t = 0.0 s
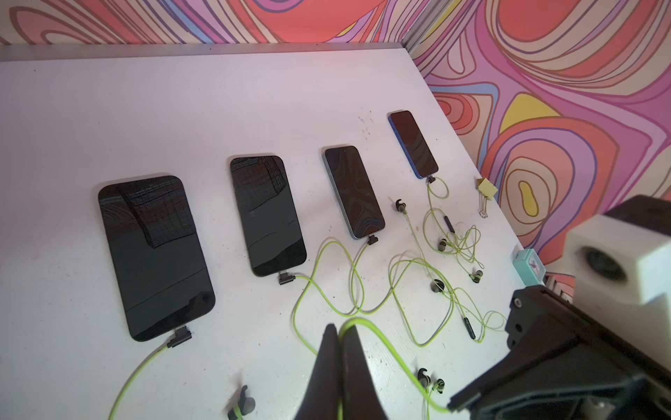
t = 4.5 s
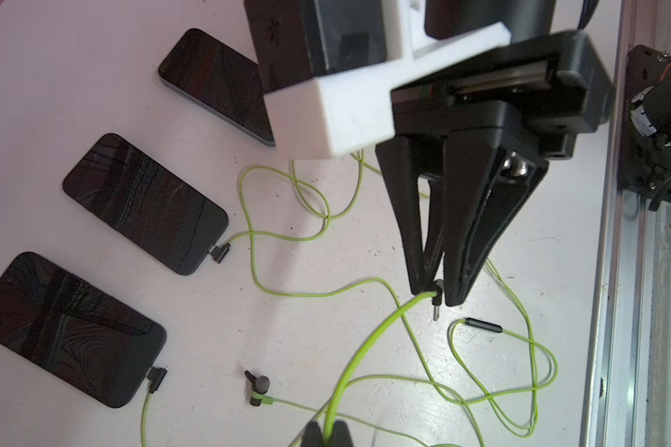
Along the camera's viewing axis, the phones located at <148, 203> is 12.3 inches out.
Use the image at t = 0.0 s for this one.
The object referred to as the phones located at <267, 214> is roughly 5.8 inches long.
